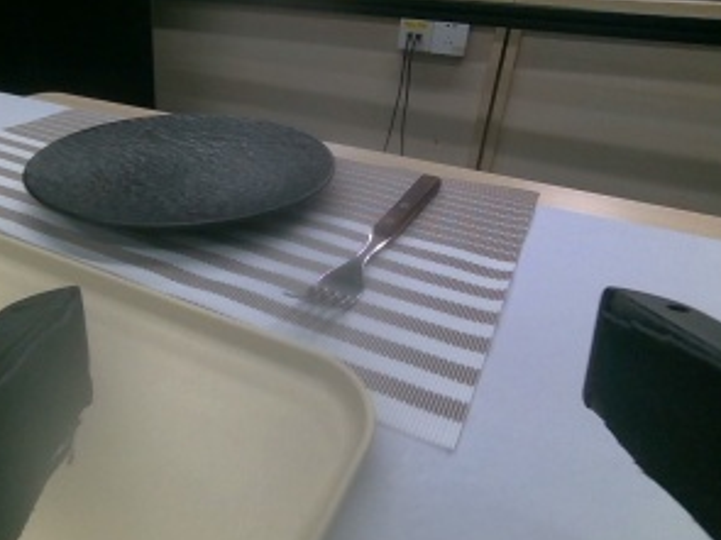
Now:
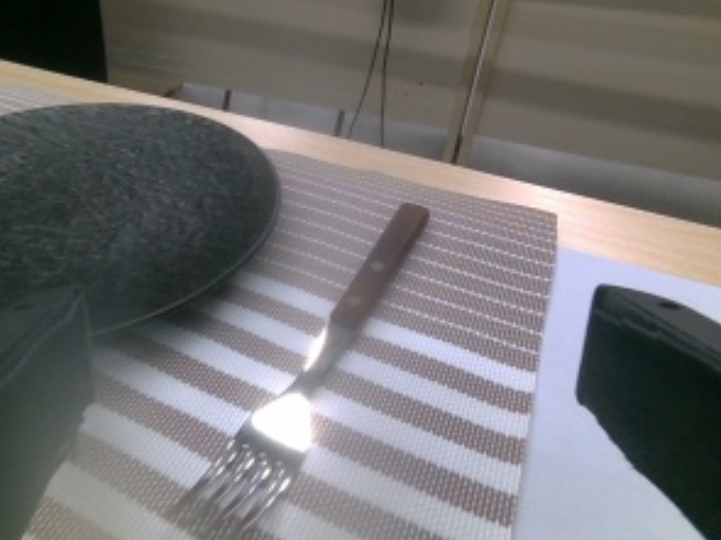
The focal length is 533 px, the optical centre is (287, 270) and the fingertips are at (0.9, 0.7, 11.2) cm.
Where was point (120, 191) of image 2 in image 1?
[218, 162]
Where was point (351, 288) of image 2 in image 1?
[387, 214]
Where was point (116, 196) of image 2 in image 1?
[215, 165]
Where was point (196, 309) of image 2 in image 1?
[279, 227]
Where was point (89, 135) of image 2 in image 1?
[189, 132]
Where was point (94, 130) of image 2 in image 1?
[192, 129]
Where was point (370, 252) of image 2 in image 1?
[399, 200]
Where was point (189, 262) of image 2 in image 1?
[274, 196]
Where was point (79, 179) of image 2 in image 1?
[188, 156]
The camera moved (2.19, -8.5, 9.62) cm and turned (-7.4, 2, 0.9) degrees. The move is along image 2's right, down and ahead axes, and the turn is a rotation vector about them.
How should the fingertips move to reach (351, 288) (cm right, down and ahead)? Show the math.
Match in image 1: (387, 214)
Lens distortion: small
Without the rotation = (387, 214) rotated by (7.4, -2, -0.9) degrees = (368, 142)
Shift in y = 142 - 288 = -146 px
Pixels from centre = 142 - 270 = -128 px
Depth = (focal length * move down - pixels from centre * move ahead) / shift = (533 * (-8.5) - (-128) * 9.62) / (-146) = (-4530.5 - (-1231.36)) / (-146) = -3299.14 / (-146) = 22.6 cm
Right of the camera = (x - centre x) * depth / focal length = (351 - 287) * 22.6 / 533 = 2.7 cm
Down from the camera = (y - centre y) * depth / focal length = (288 - 270) * 22.6 / 533 = 0.8 cm
From the fingertips = (right, down, depth) - fingertips = (2.7, 0.8, 22.6) - (0.9, 0.7, 11.2) = (1.8, 0.1, 11.4) cm
Between the fingers? no
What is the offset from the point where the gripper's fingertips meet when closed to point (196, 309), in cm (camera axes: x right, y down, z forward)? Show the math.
Match in image 1: (279, 227)
Lens distortion: small
Without the rotation = (279, 227) rotated by (7.4, -2, -0.9) degrees = (259, 157)
Shift in y = 157 - 309 = -152 px
Pixels from centre = 157 - 270 = -113 px
Depth = (focal length * move down - pixels from centre * move ahead) / shift = (533 * (-8.5) - (-113) * 9.62) / (-152) = (-4530.5 - (-1087.06)) / (-152) = -3443.44 / (-152) = 22.7 cm
Right of the camera = (x - centre x) * depth / focal length = (196 - 287) * 22.7 / 533 = -3.9 cm
Down from the camera = (y - centre y) * depth / focal length = (309 - 270) * 22.7 / 533 = 1.7 cm
From the fingertips = (right, down, depth) - fingertips = (-3.9, 1.7, 22.7) - (0.9, 0.7, 11.2) = (-4.8, 1.0, 11.5) cm
Between the fingers? no
